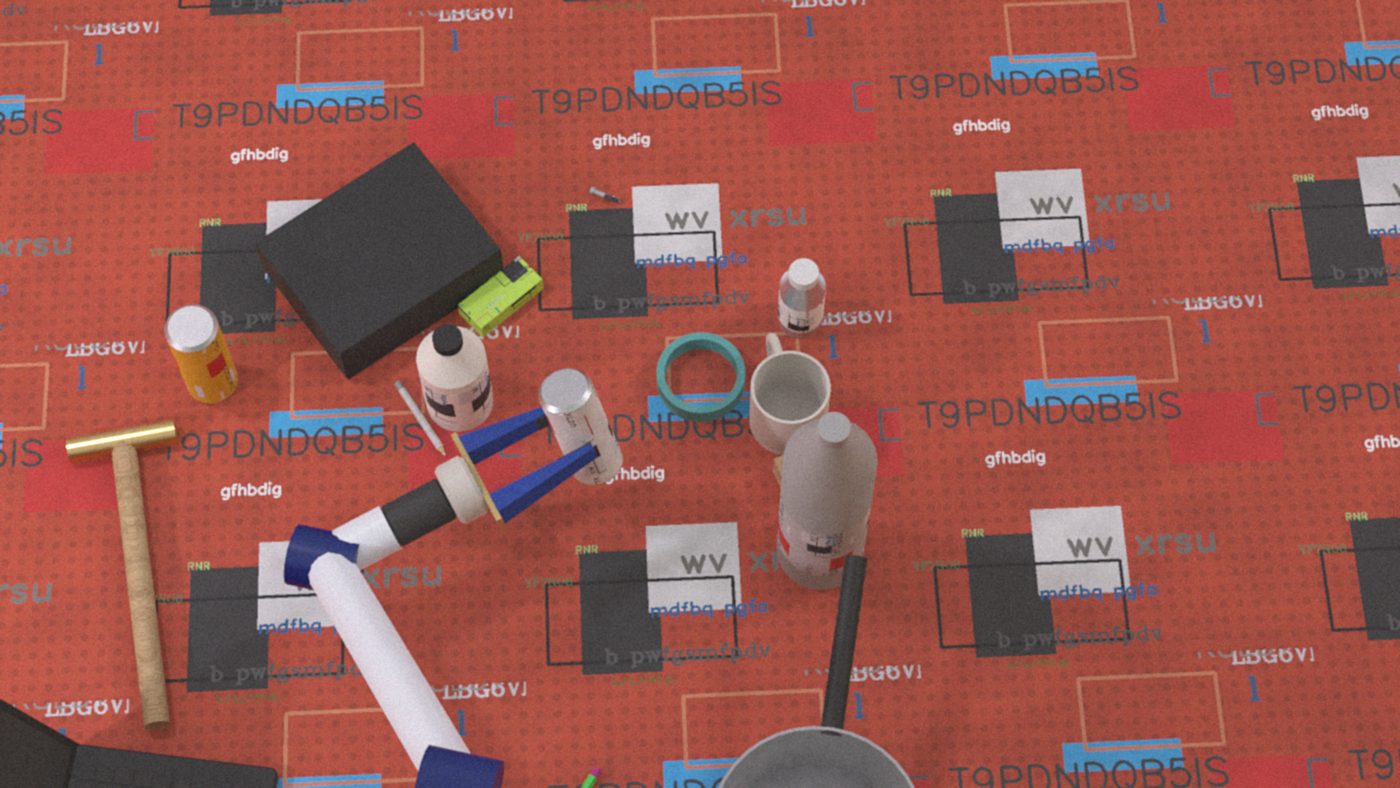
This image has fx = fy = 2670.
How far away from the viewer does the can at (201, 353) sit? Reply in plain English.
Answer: Somewhere near 266 cm.
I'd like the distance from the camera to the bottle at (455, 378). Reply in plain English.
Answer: 266 cm, roughly.
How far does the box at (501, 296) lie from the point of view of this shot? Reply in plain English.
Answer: Roughly 280 cm from the viewpoint.
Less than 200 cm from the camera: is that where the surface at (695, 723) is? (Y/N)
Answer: N.
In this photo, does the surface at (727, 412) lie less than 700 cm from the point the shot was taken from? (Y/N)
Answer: Y.
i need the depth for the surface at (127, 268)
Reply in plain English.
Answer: Somewhere near 284 cm.
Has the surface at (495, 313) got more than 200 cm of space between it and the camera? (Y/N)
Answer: Y.
